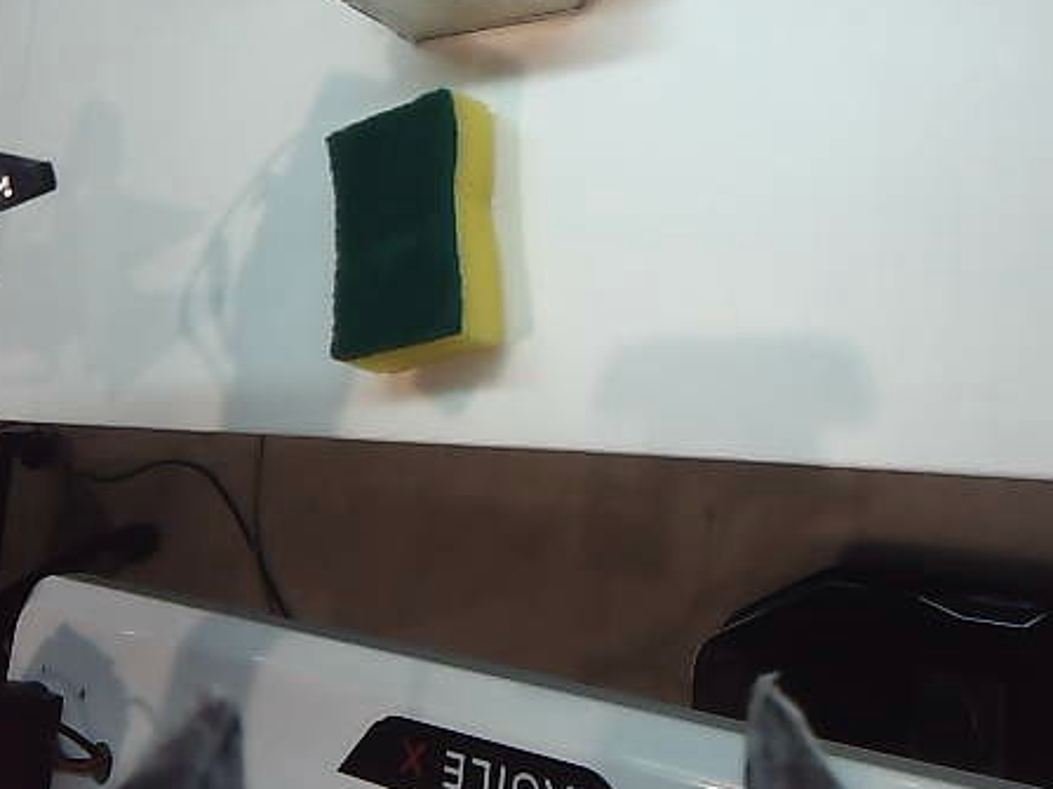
Tip to tip, the sponge measures about 11 centimetres.
The picture puts the sponge at a depth of 42 centimetres.
